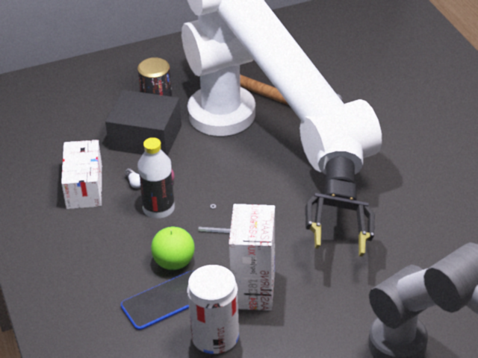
Prompt: depth of the jar near (213, 309)
Response: Approximately 175 cm

Prompt: From this vantage point, how far off is the bottle near (155, 180)?
Response: Approximately 202 cm

Prompt: the depth at the bulb near (133, 178)?
Response: Approximately 213 cm

